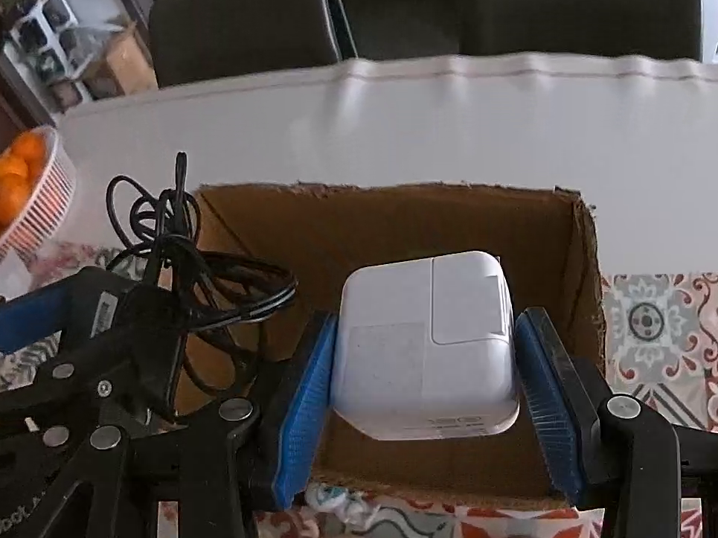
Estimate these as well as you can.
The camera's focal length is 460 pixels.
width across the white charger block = 4.2 cm
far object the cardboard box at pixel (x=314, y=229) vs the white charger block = The cardboard box
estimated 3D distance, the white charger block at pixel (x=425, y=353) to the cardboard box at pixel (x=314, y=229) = 17.7 cm
